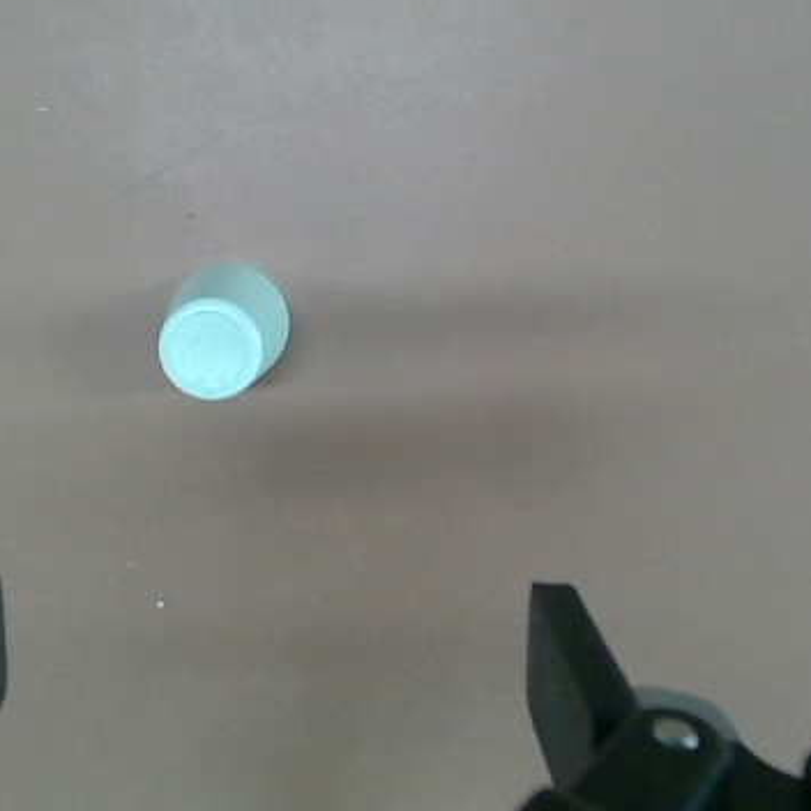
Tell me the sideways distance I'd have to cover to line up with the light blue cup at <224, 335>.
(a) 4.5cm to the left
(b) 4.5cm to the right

(a)

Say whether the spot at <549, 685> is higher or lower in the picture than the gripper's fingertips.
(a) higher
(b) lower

(b)

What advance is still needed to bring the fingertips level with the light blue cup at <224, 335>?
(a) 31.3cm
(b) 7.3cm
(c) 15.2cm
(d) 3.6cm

(a)

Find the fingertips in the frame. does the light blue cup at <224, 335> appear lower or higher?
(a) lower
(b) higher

(b)

